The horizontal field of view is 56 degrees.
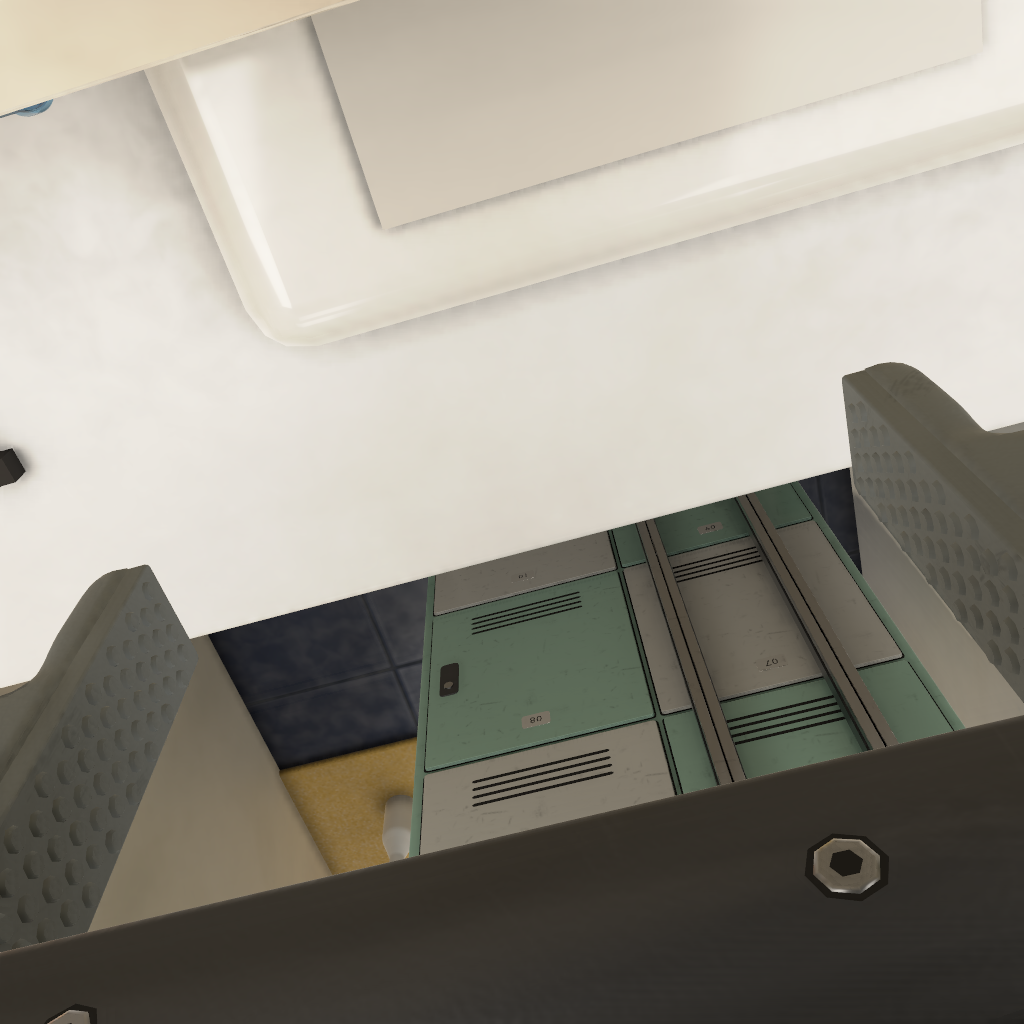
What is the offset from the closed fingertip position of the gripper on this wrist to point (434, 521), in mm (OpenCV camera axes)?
(-65, 6, 675)

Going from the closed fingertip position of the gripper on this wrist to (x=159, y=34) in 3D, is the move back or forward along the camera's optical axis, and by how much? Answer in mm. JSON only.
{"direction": "forward", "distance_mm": 127}

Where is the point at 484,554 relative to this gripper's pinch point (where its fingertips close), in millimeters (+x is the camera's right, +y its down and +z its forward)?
(-22, 36, 692)

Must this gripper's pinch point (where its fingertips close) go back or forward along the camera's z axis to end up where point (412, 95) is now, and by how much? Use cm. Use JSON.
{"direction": "forward", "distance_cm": 42.2}

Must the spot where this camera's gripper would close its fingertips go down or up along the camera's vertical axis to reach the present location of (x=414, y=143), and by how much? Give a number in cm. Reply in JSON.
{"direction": "up", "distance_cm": 22.8}

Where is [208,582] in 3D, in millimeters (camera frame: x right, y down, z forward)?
(-269, 62, 847)

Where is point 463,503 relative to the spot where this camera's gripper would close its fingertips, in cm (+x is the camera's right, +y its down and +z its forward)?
(-4.0, -0.9, 66.7)

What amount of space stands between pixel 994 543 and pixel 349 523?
0.748 meters

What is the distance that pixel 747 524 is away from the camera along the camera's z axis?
125.5 cm

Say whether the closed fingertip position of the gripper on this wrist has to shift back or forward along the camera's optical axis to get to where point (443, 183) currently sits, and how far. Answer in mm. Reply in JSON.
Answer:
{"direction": "forward", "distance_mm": 447}

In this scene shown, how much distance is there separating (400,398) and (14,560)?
371mm

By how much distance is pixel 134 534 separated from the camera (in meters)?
0.822

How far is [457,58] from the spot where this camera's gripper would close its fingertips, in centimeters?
49.5

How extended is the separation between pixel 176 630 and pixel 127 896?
1.459 metres

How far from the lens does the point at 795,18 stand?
0.563m

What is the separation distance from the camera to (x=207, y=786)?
173.4cm

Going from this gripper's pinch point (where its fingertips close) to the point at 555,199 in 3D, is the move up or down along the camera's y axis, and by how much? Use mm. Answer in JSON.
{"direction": "up", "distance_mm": 203}

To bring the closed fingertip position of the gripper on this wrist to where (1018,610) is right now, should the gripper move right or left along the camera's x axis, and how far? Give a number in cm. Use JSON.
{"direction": "right", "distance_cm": 5.5}

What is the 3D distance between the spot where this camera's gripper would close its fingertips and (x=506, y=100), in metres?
0.494

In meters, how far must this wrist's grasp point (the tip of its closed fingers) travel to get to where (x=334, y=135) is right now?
0.511
